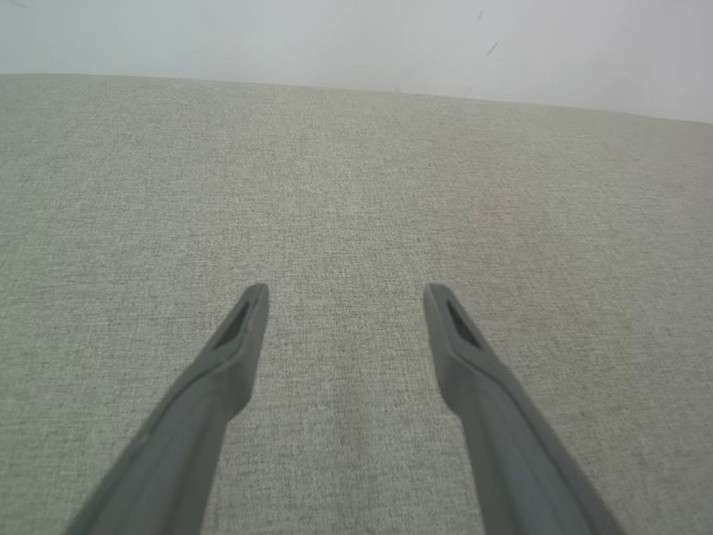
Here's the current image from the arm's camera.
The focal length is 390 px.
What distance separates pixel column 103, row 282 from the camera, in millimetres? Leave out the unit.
173
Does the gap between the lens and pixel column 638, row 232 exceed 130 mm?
yes
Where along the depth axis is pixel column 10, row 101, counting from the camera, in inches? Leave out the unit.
10.4
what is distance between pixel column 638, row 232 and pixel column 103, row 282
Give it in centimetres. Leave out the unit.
31.0
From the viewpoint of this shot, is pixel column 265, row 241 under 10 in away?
yes
